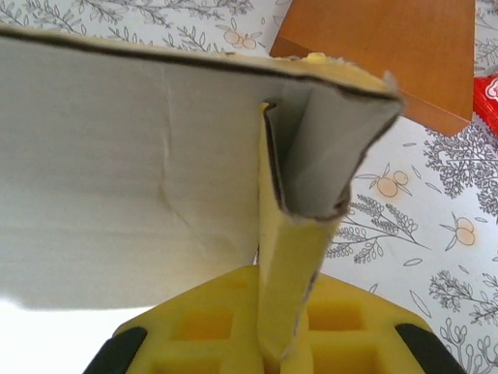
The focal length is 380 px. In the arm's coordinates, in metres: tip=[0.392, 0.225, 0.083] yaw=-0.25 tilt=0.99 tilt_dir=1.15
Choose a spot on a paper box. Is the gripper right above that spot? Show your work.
Paper box: pixel (166, 213)
Where the gripper would land: (228, 314)
Gap right in the image ≈ -0.027 m
Gap up in the image ≈ 0.016 m
Image right, in the arm's axes = (cos(yaw), sin(yaw)) = (cos(-0.25), sin(-0.25)) = (0.969, -0.247)
Image up, in the arm's axes = (-sin(yaw), cos(yaw)) = (0.247, 0.969)
Move = gap right × image right + gap up × image up = -0.027 × (0.969, -0.247) + 0.016 × (0.247, 0.969) = (-0.022, 0.022) m
Target = tip + move = (0.392, 0.225) + (-0.022, 0.022) = (0.370, 0.247) m
Distance to move = √((-0.022)² + 0.022²) = 0.031 m
Lined up (within 0.02 m)? 0.031 ≥ 0.02, so no
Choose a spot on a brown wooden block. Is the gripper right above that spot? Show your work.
Brown wooden block: pixel (349, 13)
Where the gripper would land: (228, 314)
Gap right in the image ≈ 0.064 m
Gap up in the image ≈ 0.164 m
Image right, in the arm's axes = (cos(yaw), sin(yaw)) = (cos(-0.25), sin(-0.25)) = (0.969, -0.247)
Image up, in the arm's axes = (-sin(yaw), cos(yaw)) = (0.247, 0.969)
Move = gap right × image right + gap up × image up = 0.064 × (0.969, -0.247) + 0.164 × (0.247, 0.969) = (0.103, 0.143) m
Target = tip + move = (0.392, 0.225) + (0.103, 0.143) = (0.495, 0.368) m
Distance to move = √(0.103² + 0.143²) = 0.176 m
Lined up (within 0.02 m)? 0.176 ≥ 0.02, so no
